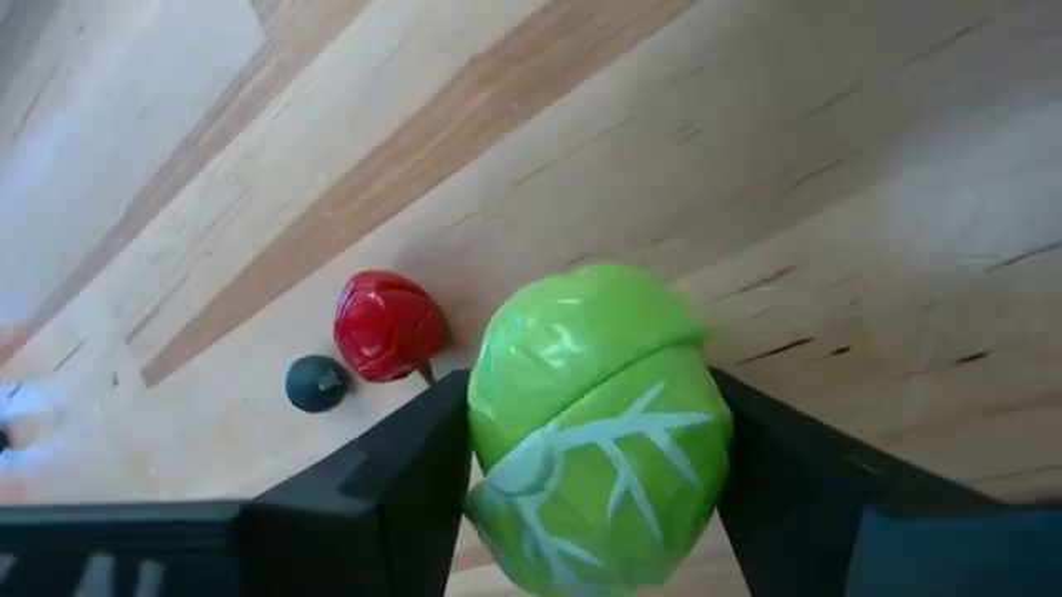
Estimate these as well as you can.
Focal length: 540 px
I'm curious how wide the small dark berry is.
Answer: 16 millimeters
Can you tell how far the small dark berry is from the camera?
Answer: 138 millimeters
